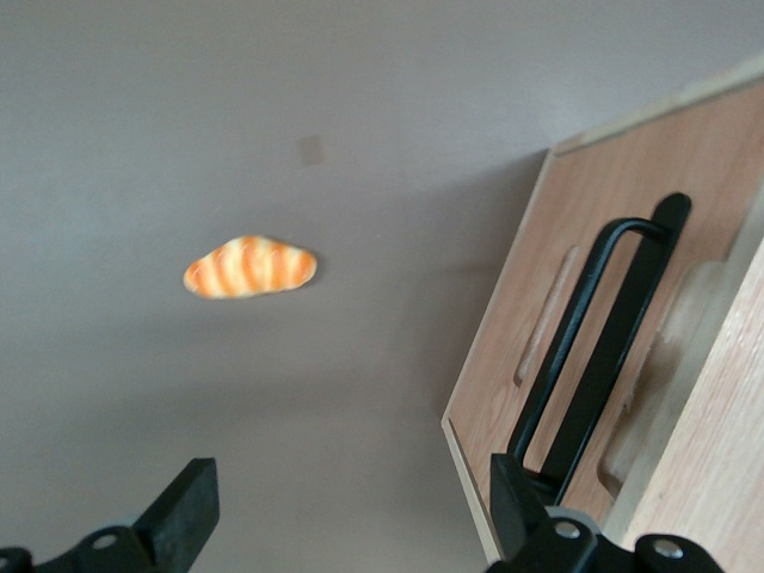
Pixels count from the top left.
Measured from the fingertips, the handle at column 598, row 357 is 0.180 metres away.
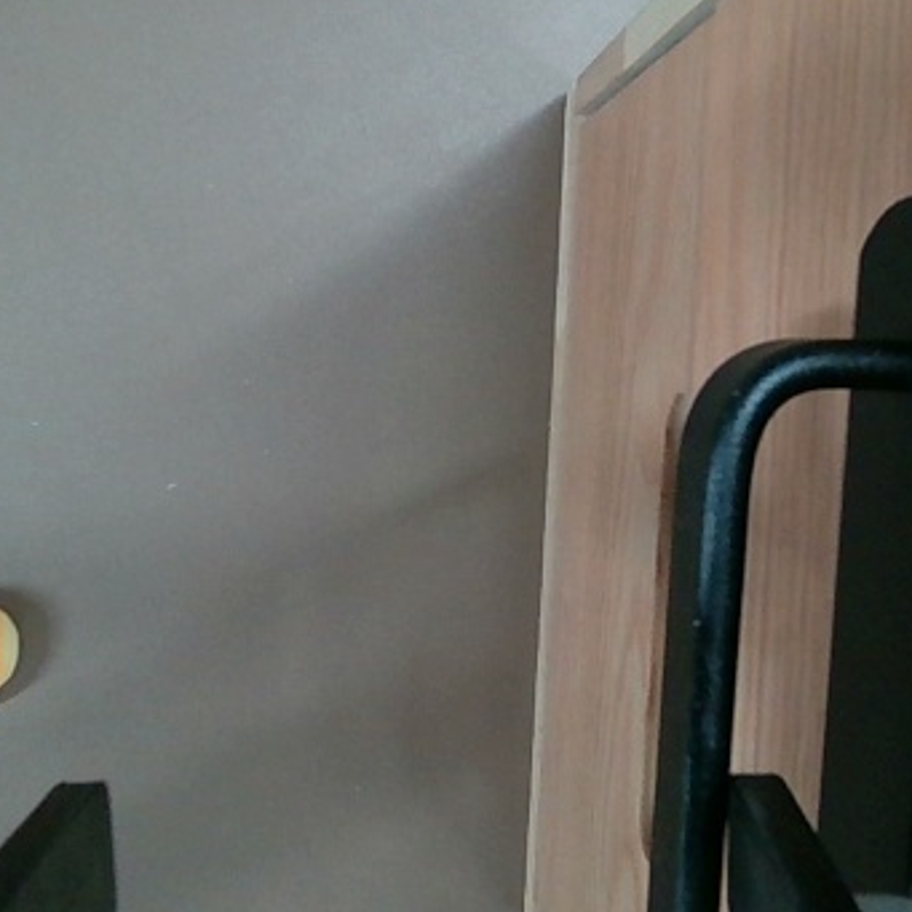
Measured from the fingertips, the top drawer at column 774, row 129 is 0.137 metres away.
